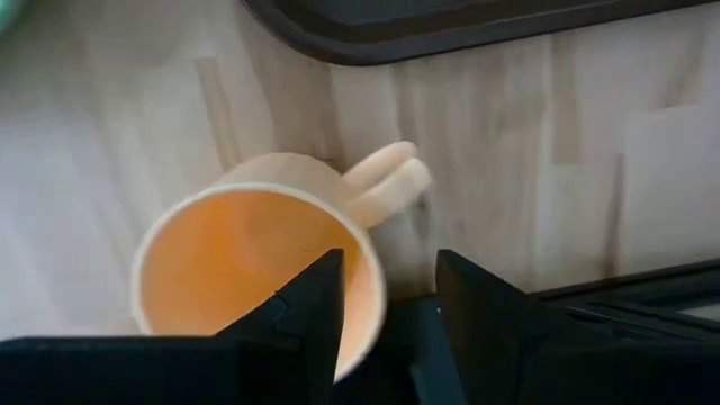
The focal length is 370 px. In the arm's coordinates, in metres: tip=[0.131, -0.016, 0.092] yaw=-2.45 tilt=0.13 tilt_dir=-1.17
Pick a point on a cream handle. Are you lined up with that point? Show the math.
Cream handle: at (388, 179)
Spot straight below the gripper: (374, 199)
Gap right in the image ≈ 0.000 m
Gap up in the image ≈ 0.023 m
Image right, in the arm's axes = (cos(yaw), sin(yaw)) = (cos(-2.45), sin(-2.45)) = (-0.770, -0.638)
Image up, in the arm's axes = (-sin(yaw), cos(yaw)) = (0.638, -0.770)
Move = gap right · image right + gap up · image up = 0.000 · (-0.770, -0.638) + 0.023 · (0.638, -0.770) = (0.015, -0.018) m
Target = tip + move = (0.131, -0.016) + (0.015, -0.018) = (0.146, -0.034) m
Distance to move = √(0.015² + (-0.018)²) = 0.023 m
Lined up (within 0.02 m)? 0.023 ≥ 0.02, so no
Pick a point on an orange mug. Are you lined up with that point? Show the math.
Orange mug: at (239, 237)
Spot straight below the gripper: (374, 199)
Gap right in the image ≈ -0.077 m
Gap up in the image ≈ -0.019 m
Image right, in the arm's axes = (cos(yaw), sin(yaw)) = (cos(-2.45), sin(-2.45)) = (-0.770, -0.638)
Image up, in the arm's axes = (-sin(yaw), cos(yaw)) = (0.638, -0.770)
Move = gap right · image right + gap up · image up = -0.077 · (-0.770, -0.638) + (-0.019) · (0.638, -0.770) = (0.047, 0.064) m
Target = tip + move = (0.131, -0.016) + (0.047, 0.064) = (0.178, 0.048) m
Distance to move = √(0.047² + 0.064²) = 0.079 m
Lined up (within 0.02 m)? 0.079 ≥ 0.02, so no
